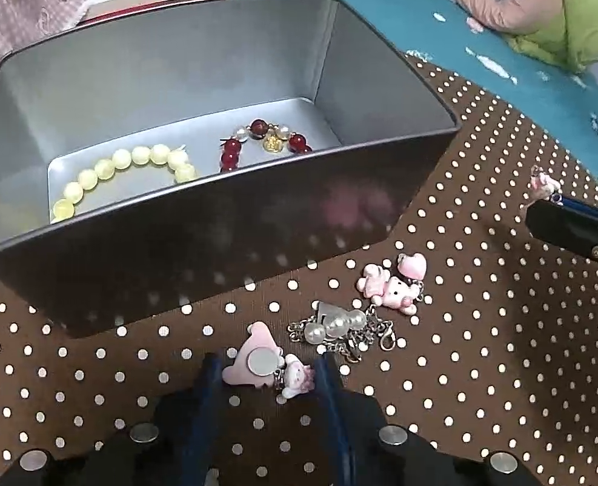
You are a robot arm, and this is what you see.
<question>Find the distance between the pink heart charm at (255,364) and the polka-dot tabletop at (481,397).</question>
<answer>They're about 9.8 centimeters apart.</answer>
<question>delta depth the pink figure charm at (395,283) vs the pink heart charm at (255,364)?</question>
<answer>Roughly 2.6 centimeters.</answer>
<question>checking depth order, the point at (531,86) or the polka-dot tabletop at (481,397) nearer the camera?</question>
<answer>Looks like the polka-dot tabletop at (481,397).</answer>
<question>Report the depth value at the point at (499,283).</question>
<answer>Approximately 16.6 centimeters.</answer>
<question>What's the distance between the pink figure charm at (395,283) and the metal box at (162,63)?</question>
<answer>That's roughly 13.6 centimeters.</answer>
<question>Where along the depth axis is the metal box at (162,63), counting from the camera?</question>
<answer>I'd say 14.2 centimeters.</answer>
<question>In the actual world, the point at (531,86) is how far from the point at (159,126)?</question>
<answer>Roughly 112.4 centimeters.</answer>
